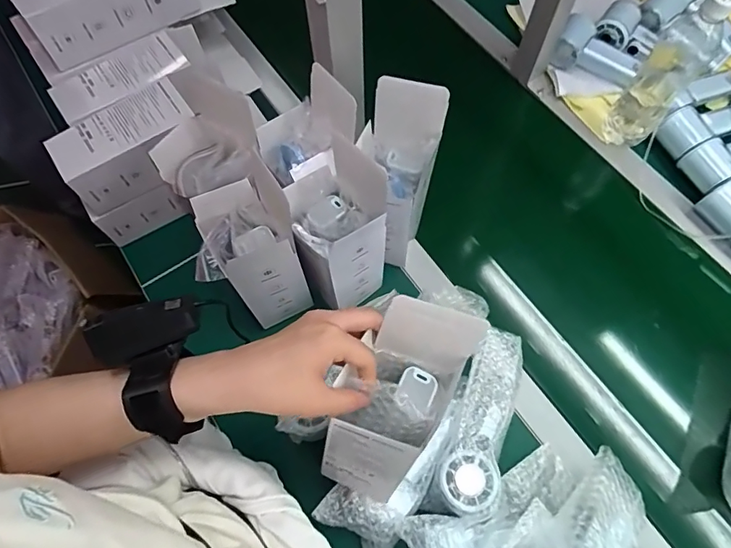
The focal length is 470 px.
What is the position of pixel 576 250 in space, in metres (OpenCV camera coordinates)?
(0.450, -0.050, 0.997)

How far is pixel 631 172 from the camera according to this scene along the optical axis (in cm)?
66.2

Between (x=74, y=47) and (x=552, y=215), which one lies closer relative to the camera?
(x=74, y=47)

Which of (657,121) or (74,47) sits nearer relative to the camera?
(74,47)

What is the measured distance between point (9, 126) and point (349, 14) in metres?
1.166

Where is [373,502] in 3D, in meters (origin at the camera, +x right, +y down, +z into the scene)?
(0.007, 0.225, 0.459)

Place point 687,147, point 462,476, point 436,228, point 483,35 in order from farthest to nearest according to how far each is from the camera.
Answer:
point 436,228
point 483,35
point 687,147
point 462,476

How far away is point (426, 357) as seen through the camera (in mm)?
375

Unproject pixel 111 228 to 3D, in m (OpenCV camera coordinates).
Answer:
(-0.329, -0.059, 0.605)

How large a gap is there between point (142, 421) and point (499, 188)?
2.888ft

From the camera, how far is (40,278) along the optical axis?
100.9 cm

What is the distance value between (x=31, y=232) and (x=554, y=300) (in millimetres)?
1197

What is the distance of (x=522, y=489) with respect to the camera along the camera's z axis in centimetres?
48.3

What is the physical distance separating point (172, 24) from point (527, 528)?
0.722 m

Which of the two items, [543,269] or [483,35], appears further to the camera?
[543,269]

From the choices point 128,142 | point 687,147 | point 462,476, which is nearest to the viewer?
point 462,476

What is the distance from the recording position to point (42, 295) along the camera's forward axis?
988 mm

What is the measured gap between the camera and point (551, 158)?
929mm

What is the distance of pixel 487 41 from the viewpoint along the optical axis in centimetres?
79.2

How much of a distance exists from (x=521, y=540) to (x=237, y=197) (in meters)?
0.429

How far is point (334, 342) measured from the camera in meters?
0.310

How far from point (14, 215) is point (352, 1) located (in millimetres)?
1063

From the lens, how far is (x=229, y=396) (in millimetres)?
305
